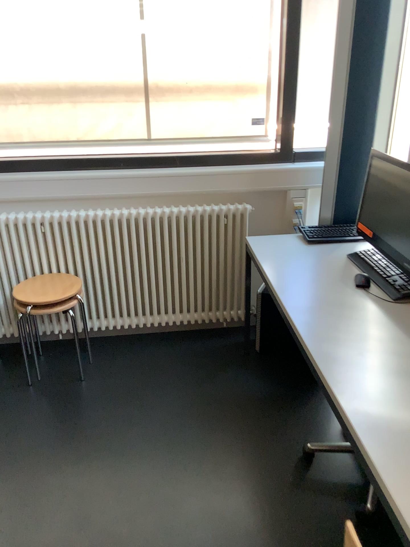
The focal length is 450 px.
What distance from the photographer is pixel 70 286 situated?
246 centimetres

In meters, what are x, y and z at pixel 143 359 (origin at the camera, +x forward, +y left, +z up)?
(2.67, 0.36, -0.54)

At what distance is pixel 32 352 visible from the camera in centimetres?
250

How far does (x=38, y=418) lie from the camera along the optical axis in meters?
2.20

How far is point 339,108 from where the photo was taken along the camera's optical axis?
2236 mm

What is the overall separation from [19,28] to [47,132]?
1.77ft

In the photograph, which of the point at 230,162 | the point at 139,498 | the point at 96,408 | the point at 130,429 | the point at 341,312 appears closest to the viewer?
the point at 341,312

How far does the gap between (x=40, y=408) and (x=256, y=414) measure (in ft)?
3.53

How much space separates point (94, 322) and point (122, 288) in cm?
28

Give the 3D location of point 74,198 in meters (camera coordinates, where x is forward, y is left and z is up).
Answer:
(2.54, 0.72, 0.39)

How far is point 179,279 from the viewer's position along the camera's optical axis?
8.96 ft

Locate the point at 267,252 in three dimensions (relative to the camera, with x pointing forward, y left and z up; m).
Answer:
(2.22, -0.31, 0.08)

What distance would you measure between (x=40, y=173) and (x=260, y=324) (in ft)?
4.89

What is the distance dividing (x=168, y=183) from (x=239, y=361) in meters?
1.09

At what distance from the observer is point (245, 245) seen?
265 cm

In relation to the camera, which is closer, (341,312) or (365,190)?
(341,312)

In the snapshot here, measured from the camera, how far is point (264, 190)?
8.58 feet

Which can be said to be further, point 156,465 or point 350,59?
point 350,59

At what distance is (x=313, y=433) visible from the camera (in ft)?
6.88

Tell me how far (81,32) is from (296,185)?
144 centimetres

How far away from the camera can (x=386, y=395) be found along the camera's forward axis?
1232 mm

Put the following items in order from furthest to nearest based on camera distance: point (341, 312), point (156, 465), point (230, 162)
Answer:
1. point (230, 162)
2. point (156, 465)
3. point (341, 312)

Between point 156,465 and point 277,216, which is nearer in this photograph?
point 156,465
